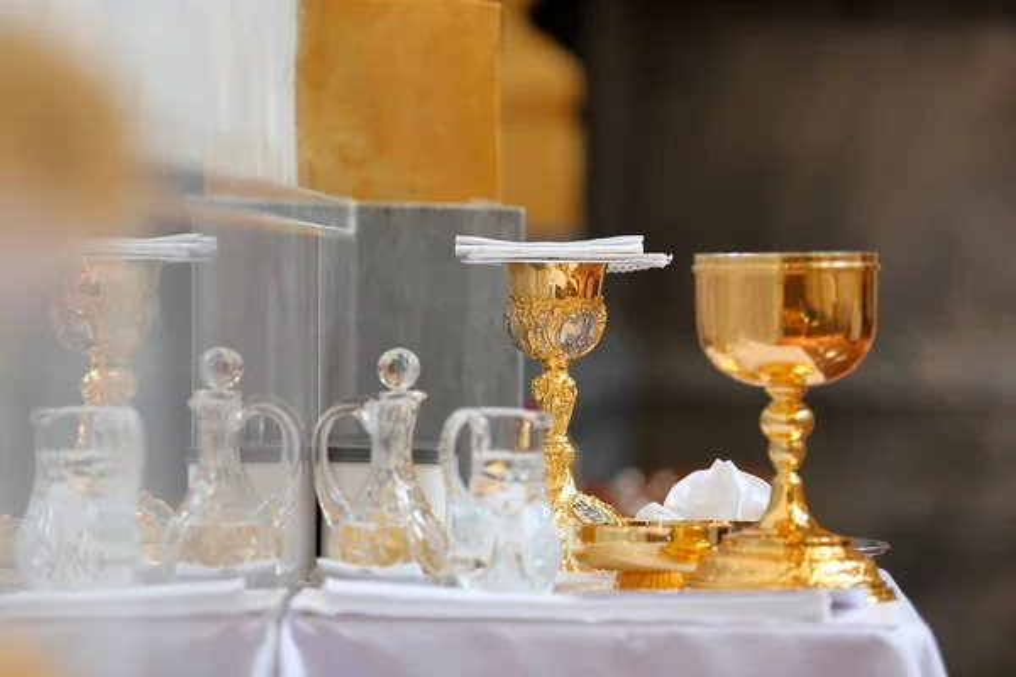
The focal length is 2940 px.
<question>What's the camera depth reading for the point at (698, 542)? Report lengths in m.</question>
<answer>Close to 2.10 metres.</answer>
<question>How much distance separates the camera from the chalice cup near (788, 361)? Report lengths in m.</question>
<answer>The depth is 2.00 metres.</answer>
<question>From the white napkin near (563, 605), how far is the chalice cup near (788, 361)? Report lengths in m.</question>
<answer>Approximately 0.25 metres.</answer>
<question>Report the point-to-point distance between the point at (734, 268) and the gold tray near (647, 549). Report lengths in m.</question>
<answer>Somewhere around 0.23 metres.</answer>
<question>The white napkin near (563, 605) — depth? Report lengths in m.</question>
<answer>The camera is 1.89 metres from the white napkin near (563, 605).</answer>
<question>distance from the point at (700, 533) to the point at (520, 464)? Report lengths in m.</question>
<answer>About 0.23 metres apart.</answer>
